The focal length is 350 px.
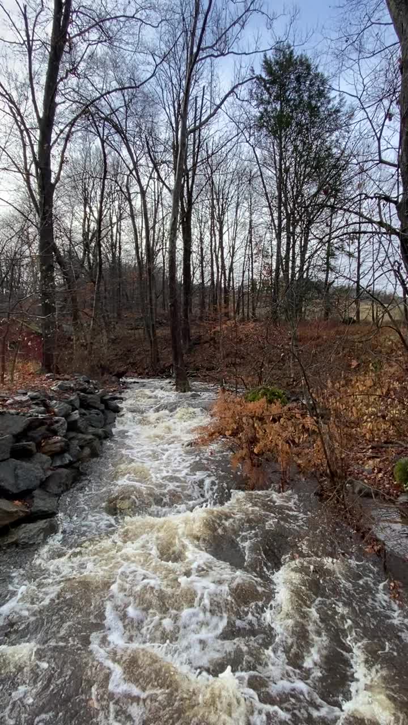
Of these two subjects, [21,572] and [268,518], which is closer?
[21,572]

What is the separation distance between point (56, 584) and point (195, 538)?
65.1 inches

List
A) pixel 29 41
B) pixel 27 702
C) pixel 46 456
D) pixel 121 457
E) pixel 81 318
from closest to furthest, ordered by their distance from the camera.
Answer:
pixel 27 702
pixel 46 456
pixel 121 457
pixel 29 41
pixel 81 318

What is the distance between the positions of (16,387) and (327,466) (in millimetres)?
6952

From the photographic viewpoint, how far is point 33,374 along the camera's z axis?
36.1ft

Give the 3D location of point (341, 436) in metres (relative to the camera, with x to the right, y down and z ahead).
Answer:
(2.01, 1.08, 5.13)

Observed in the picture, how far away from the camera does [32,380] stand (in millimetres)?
9594

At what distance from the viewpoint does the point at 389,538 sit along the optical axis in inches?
170

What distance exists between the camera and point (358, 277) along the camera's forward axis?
3.43 meters

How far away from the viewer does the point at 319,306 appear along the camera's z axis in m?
4.77

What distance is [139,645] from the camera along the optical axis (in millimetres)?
3068

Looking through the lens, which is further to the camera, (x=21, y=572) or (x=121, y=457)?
(x=121, y=457)

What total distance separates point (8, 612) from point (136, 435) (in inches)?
199

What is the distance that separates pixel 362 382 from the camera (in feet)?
27.9

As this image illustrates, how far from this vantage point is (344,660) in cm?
295

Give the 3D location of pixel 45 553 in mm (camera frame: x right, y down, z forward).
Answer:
(-1924, 2308, 4254)

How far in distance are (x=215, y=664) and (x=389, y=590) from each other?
6.49 ft

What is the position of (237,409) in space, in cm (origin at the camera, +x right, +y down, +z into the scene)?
(75, 106, 790)

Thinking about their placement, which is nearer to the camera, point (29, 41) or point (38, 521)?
point (38, 521)

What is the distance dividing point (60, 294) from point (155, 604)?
11612 mm

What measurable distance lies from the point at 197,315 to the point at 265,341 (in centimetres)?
1591

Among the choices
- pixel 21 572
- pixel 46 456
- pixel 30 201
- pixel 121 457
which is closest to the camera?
pixel 21 572

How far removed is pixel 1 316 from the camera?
35.5ft
